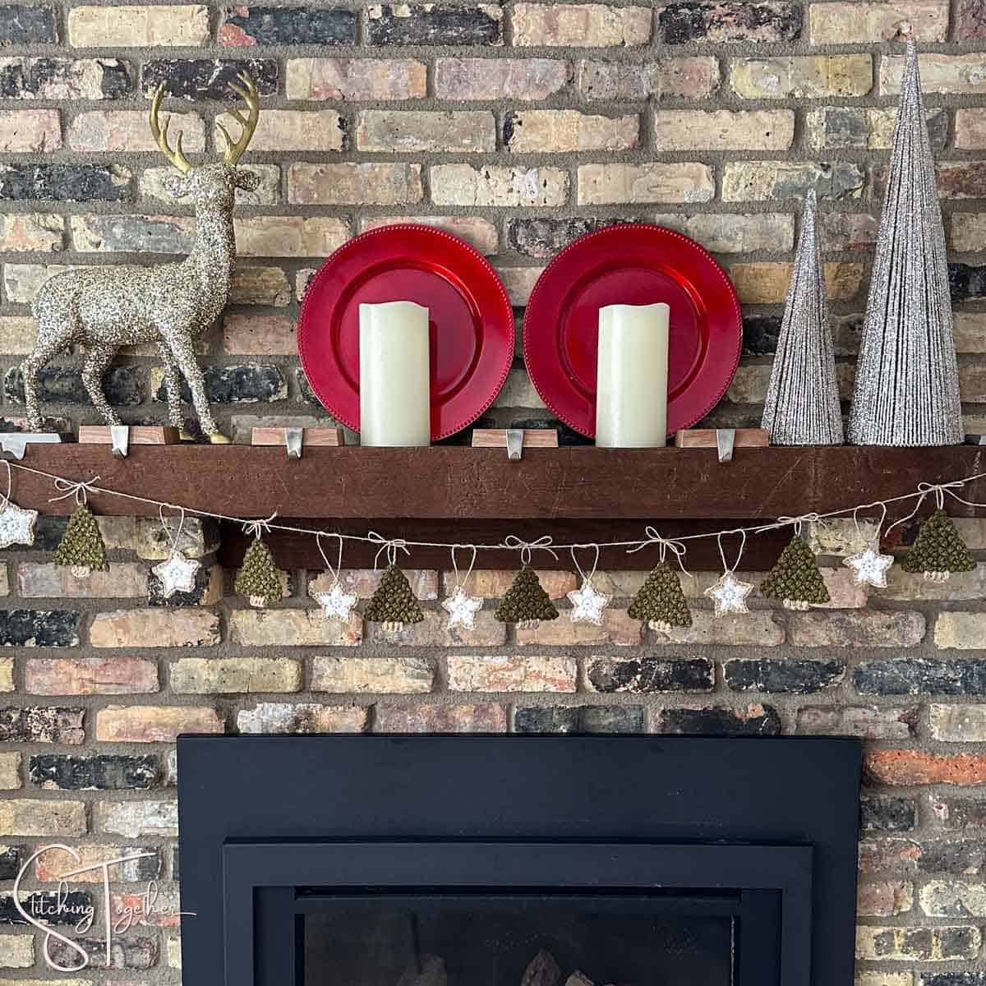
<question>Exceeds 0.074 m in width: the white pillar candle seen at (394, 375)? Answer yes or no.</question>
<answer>yes</answer>
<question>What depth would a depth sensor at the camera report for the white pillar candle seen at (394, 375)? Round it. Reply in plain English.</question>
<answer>By my estimate, the white pillar candle seen at (394, 375) is 2.0 m from the camera.</answer>
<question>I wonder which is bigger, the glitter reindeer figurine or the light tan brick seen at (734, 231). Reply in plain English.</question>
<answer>Looking at the glitter reindeer figurine and the light tan brick seen at (734, 231), the one that is larger in reality is the glitter reindeer figurine.</answer>
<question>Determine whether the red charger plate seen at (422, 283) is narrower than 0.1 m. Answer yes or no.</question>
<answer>no</answer>
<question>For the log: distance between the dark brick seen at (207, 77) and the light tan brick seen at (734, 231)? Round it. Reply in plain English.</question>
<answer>The direct distance between the dark brick seen at (207, 77) and the light tan brick seen at (734, 231) works out to 0.8 m.</answer>
